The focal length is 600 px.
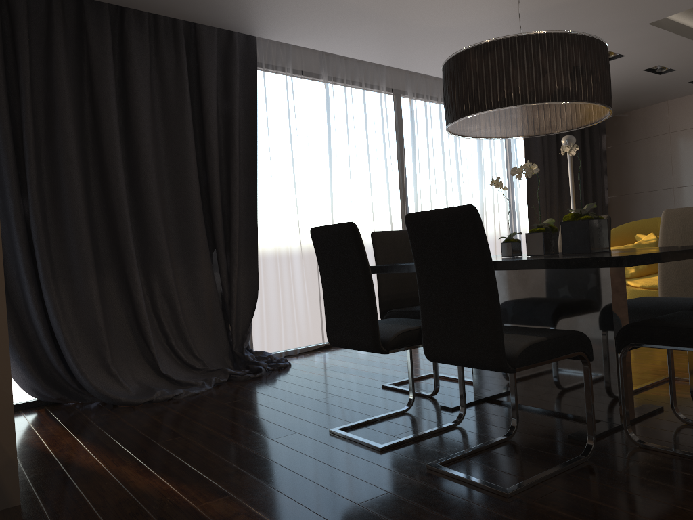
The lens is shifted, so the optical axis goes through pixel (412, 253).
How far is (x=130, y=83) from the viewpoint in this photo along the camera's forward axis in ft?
13.2

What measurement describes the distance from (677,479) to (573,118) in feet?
5.60

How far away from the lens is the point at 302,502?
2.02 metres

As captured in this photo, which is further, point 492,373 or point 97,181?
point 97,181

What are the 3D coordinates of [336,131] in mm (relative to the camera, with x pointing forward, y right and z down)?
(5562, -708, -1149)

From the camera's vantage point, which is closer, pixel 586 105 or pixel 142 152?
pixel 586 105

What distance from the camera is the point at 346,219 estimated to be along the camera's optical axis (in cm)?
554

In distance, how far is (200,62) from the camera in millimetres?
4377

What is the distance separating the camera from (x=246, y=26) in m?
4.25

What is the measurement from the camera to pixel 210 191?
444 centimetres

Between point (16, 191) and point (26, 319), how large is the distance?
2.58ft

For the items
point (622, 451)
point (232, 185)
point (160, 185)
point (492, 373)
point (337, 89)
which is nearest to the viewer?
point (622, 451)

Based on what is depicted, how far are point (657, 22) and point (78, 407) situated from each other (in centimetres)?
508

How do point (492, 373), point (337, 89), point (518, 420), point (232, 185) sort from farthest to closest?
1. point (337, 89)
2. point (232, 185)
3. point (492, 373)
4. point (518, 420)

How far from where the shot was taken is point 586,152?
7.99 m

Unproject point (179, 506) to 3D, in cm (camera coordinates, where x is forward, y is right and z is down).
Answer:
(205, -80, 87)

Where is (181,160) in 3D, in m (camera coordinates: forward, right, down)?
(4.26, -1.65, -0.67)

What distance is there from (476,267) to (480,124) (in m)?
1.16

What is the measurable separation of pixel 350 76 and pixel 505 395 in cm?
367

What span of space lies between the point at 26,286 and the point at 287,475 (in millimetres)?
2333

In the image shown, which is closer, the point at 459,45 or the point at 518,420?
the point at 518,420

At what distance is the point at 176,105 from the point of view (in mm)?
4250

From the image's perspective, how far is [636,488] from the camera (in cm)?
195
